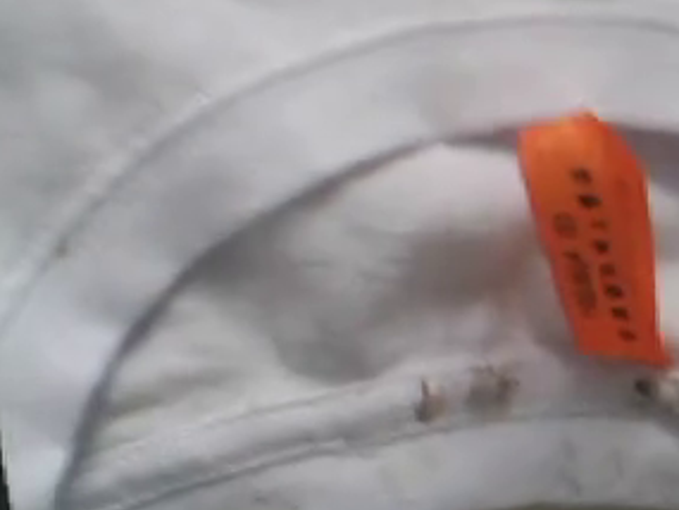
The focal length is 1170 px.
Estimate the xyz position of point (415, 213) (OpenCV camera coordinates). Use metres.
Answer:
(0.012, -0.007, 0.190)

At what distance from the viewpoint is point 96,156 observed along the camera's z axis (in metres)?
0.187

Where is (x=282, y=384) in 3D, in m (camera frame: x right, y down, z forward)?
(-0.009, 0.021, 0.198)

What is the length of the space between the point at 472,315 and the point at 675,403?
3.9 cm

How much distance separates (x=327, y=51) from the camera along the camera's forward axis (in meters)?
0.185

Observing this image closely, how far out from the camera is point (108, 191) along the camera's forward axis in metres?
0.188

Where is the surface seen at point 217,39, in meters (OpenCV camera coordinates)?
(-0.019, -0.034, 0.184)

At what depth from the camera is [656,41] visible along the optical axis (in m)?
0.195

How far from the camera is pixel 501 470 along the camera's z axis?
20.3 cm

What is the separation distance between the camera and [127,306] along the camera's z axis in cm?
18.9

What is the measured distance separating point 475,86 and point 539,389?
0.053m

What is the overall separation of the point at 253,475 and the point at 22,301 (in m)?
0.046

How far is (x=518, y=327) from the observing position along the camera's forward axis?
0.652ft

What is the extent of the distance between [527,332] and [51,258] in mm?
78

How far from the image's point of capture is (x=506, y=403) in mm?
200

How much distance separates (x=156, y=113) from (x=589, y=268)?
7.3 cm

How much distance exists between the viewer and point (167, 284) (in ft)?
0.625

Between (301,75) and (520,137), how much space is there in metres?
0.037
